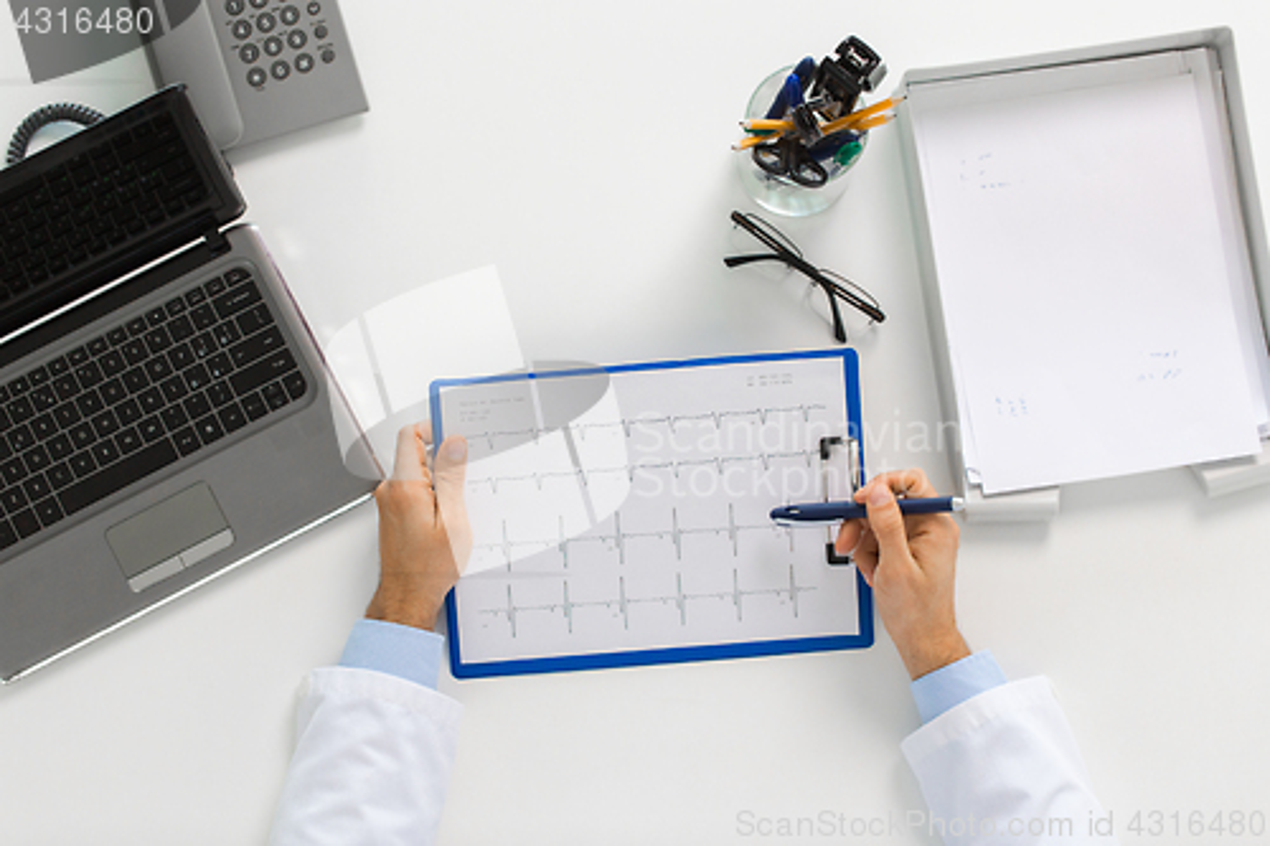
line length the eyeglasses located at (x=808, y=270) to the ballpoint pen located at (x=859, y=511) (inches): 7.0
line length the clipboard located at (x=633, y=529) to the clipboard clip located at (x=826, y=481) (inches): 5.8
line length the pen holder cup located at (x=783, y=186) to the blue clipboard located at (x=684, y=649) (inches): 13.6
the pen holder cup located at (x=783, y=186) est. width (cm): 9.7
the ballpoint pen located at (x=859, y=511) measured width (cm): 1.1
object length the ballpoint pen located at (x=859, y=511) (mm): 135
